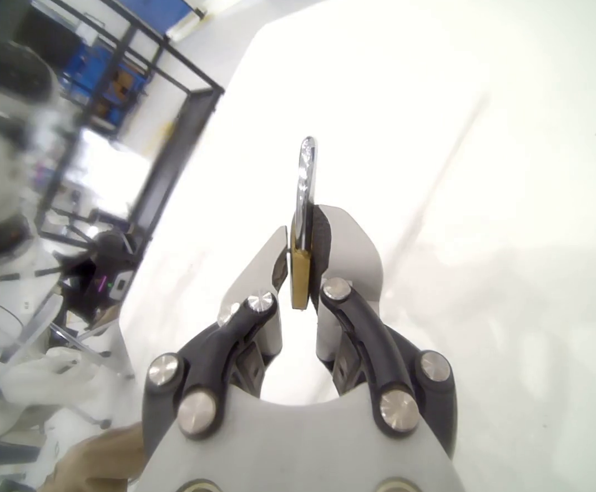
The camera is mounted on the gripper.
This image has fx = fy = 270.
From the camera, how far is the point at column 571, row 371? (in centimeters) 11.0
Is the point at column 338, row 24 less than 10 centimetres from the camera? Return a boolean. False
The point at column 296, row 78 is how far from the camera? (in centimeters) 32.6
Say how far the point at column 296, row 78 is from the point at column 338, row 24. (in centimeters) 7.9
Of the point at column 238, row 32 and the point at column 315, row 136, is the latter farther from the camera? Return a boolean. False
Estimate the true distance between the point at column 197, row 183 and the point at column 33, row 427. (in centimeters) 169.4
